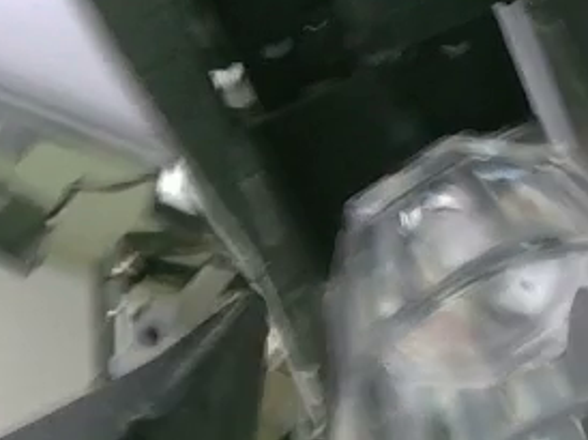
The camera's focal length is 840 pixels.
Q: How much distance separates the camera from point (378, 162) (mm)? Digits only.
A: 227
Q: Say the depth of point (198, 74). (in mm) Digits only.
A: 197
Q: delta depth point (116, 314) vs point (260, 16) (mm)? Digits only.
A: 771
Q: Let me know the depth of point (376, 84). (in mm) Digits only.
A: 220
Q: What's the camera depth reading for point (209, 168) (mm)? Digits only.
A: 193
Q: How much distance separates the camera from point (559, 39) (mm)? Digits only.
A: 175
